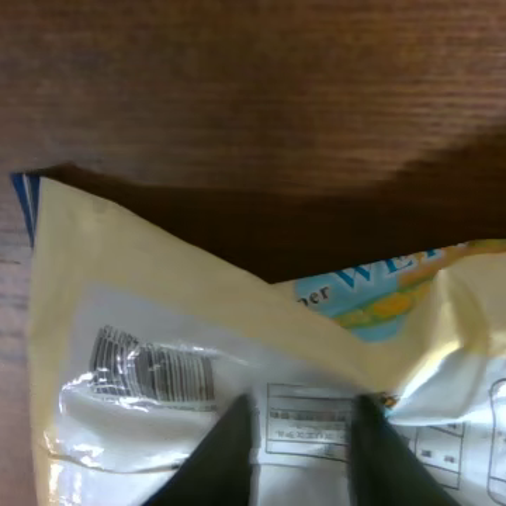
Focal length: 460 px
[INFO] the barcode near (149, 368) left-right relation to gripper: left
